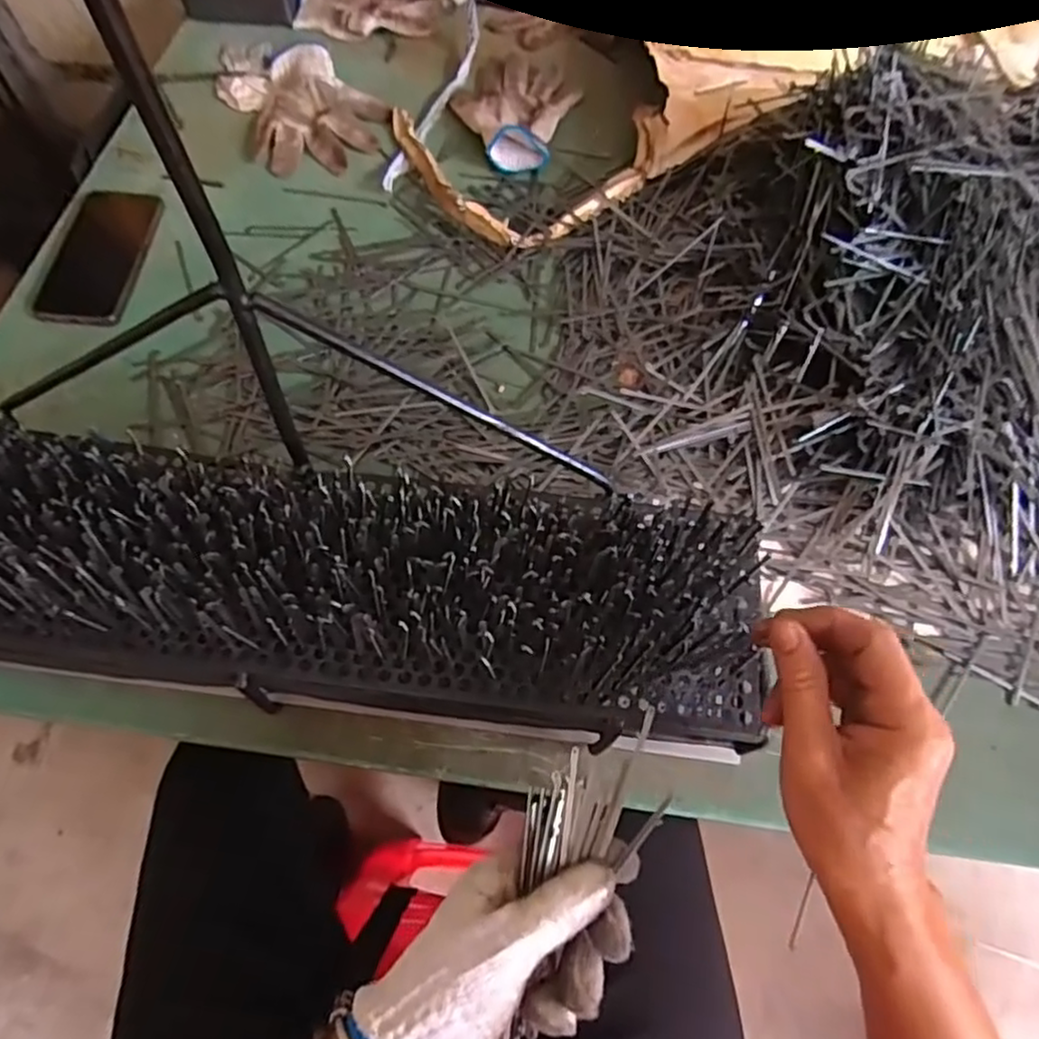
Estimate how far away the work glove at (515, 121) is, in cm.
74.4
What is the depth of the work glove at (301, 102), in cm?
73.7
